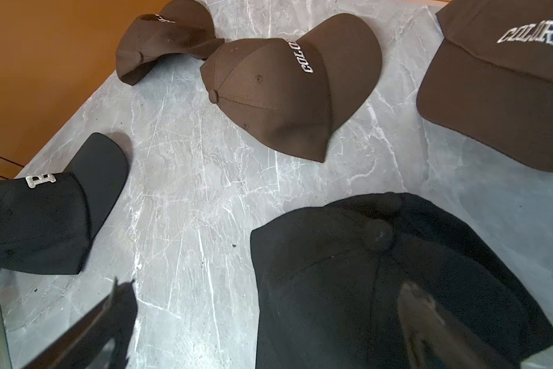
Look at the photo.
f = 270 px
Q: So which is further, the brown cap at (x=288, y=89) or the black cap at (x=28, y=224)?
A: the black cap
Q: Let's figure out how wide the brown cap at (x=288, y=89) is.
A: 15.5 cm
